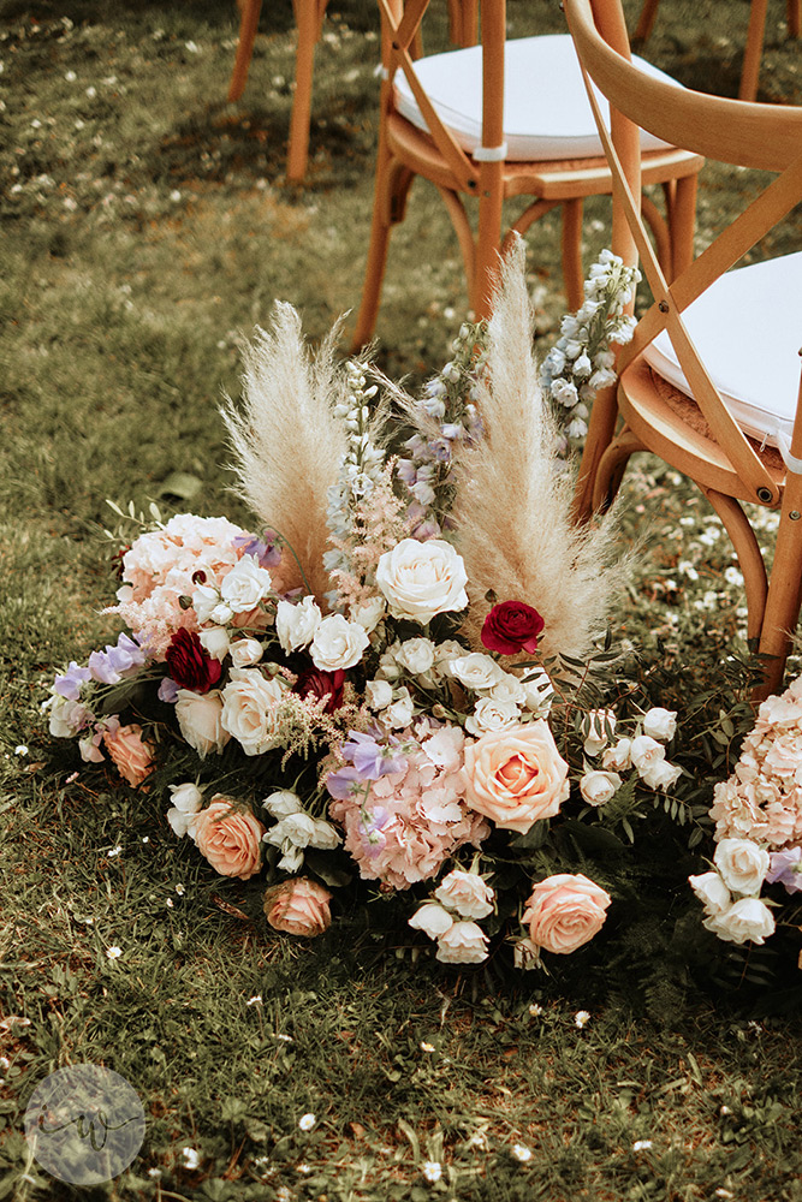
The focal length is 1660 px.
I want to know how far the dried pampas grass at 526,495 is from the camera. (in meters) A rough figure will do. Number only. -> 1.75
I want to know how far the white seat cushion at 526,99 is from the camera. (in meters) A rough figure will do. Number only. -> 2.43
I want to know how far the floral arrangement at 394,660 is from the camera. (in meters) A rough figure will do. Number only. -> 1.84
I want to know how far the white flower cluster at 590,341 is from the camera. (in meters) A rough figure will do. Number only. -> 1.88
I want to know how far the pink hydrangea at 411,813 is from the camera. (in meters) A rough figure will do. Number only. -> 1.79
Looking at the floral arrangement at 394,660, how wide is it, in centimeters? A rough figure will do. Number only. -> 76
